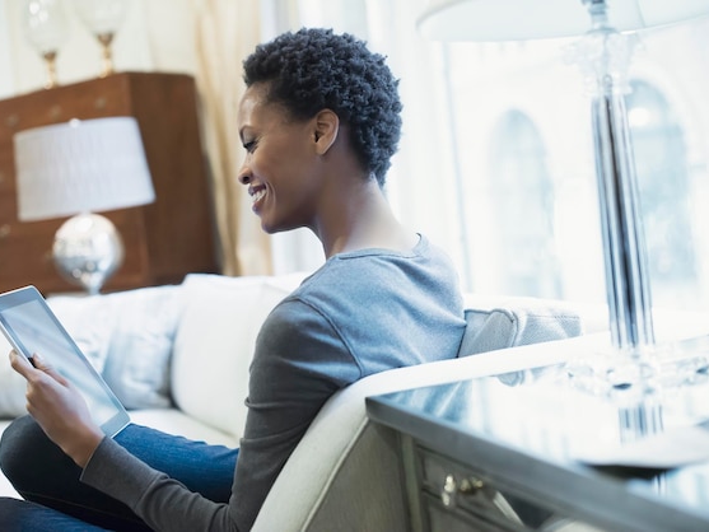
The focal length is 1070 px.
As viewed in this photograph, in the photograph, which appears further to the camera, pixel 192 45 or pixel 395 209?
pixel 192 45

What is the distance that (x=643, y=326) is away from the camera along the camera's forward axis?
121 cm

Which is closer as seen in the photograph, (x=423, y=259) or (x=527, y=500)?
(x=527, y=500)

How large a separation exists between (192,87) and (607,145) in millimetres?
2885

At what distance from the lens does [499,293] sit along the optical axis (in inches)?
118

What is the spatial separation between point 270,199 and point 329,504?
45 cm

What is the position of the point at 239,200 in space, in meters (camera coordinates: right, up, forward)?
(-0.40, 0.23, 3.70)

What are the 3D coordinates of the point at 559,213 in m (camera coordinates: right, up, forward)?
(0.54, 0.14, 2.84)

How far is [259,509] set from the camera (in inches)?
46.4

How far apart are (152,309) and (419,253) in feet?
5.15

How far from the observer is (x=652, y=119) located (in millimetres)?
2607

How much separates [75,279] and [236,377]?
1.31 meters

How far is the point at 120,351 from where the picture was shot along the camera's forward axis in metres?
2.73

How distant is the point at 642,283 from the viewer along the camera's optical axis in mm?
1211

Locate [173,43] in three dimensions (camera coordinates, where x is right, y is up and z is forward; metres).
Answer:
(-0.70, 0.86, 4.13)

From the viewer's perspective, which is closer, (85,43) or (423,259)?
(423,259)

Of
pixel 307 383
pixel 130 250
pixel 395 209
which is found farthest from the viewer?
pixel 130 250

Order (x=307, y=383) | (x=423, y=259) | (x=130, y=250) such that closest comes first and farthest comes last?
(x=307, y=383) < (x=423, y=259) < (x=130, y=250)

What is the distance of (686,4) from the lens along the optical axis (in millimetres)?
1320

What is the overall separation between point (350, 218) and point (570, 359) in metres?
0.34

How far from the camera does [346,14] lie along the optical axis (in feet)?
10.6

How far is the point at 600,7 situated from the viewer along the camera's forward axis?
1.23 m

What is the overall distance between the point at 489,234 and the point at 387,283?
6.11 feet
